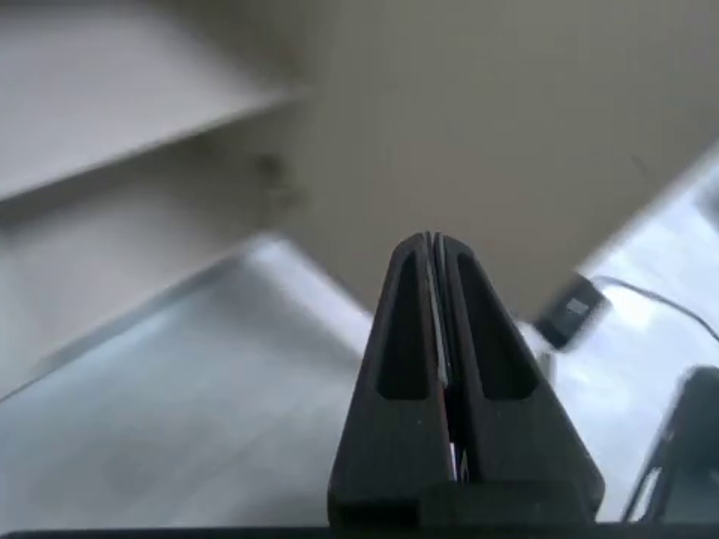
Question: What's the z-distance of point (101, 500) from the camera (centimeters)? Use a full sentence.
Answer: The distance between the lens and point (101, 500) is 66.4 centimetres.

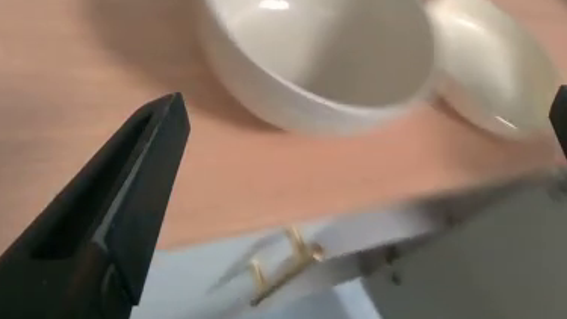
Question: What's the z-distance of point (322, 34) from the camera (centimeters)? Use a full sentence.
Answer: The distance between the lens and point (322, 34) is 29.4 centimetres.

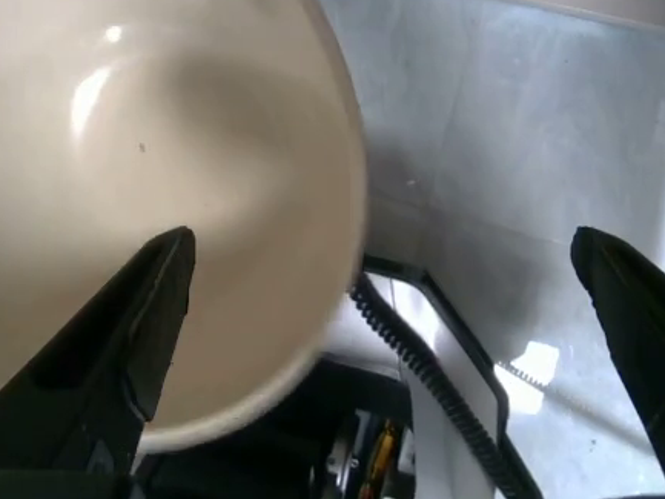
Question: What's the z-distance of point (378, 246) from the camera (centimeters)? Use a full sentence.
Answer: The distance between the lens and point (378, 246) is 70.2 centimetres.

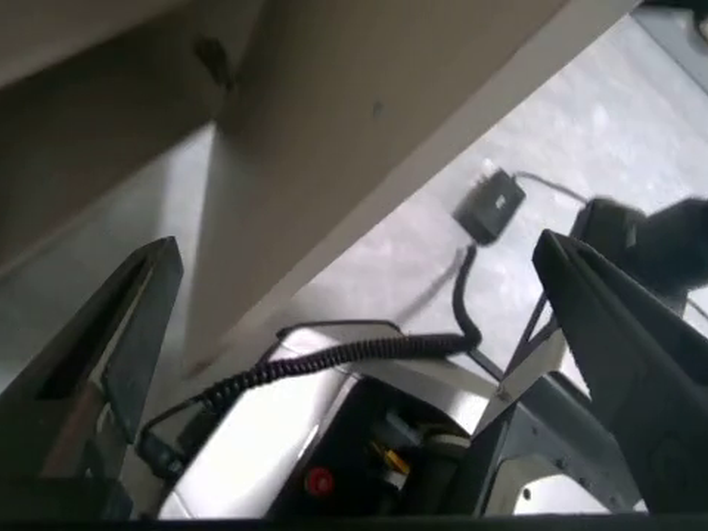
Question: What's the z-distance of point (120, 245) from the camera (centimeters)? Use a full sentence.
Answer: The distance between the lens and point (120, 245) is 70.2 centimetres.

